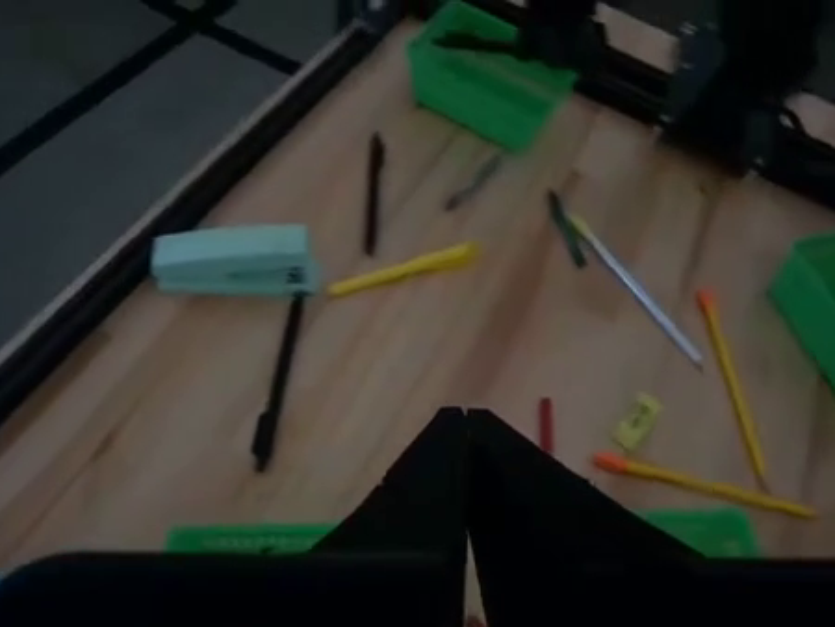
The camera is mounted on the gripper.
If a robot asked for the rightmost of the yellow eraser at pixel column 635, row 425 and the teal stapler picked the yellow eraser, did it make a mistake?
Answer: No
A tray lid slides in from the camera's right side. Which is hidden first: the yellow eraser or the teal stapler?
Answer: The yellow eraser
